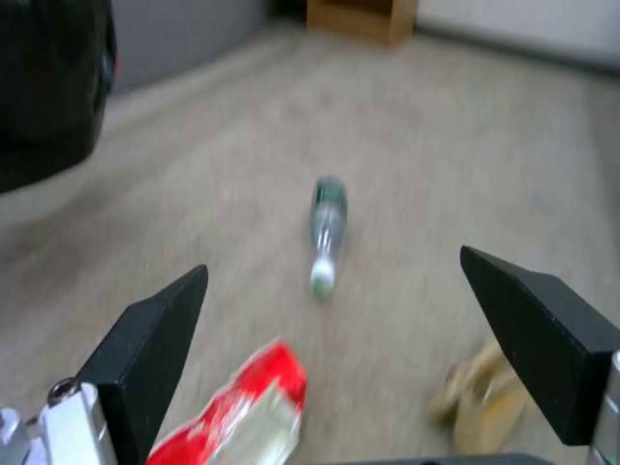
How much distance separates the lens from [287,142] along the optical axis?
73.8cm

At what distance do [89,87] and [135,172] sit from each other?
35.9 centimetres

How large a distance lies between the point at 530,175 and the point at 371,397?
60.1 centimetres

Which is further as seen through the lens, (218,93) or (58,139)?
(218,93)

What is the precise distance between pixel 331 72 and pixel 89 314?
0.905 metres

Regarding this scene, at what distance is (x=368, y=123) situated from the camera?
2.752ft

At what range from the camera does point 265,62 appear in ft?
3.597

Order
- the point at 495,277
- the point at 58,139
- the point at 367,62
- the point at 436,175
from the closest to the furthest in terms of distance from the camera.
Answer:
the point at 495,277 → the point at 58,139 → the point at 436,175 → the point at 367,62

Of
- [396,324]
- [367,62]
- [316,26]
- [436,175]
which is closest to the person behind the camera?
[396,324]

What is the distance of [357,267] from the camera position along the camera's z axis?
49.0 cm

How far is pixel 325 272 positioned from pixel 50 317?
13.76 inches

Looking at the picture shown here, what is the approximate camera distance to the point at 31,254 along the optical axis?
0.463 metres

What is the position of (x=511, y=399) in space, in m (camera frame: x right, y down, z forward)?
(0.214, 0.136, 0.336)

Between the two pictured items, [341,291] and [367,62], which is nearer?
[341,291]

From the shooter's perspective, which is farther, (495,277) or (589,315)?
(495,277)

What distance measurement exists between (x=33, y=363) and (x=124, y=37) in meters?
0.694

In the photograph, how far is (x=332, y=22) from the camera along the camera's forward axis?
1.385 meters

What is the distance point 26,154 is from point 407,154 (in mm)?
670

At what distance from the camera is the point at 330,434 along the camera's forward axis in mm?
328

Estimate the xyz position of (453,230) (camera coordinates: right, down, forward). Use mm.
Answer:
(255, 2, 567)

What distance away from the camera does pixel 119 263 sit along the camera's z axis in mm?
462

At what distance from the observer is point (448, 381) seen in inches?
13.53

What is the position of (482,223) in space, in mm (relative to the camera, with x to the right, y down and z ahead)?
(317, -7, 585)
